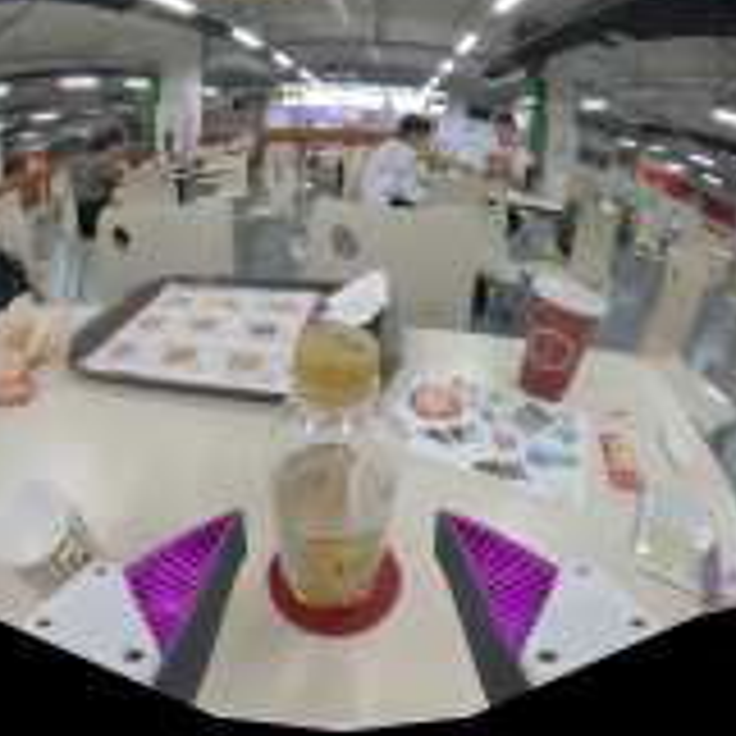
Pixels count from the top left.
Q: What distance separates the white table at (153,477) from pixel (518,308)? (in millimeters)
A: 2348 mm
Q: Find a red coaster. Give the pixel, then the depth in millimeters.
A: (336,624), 211 mm
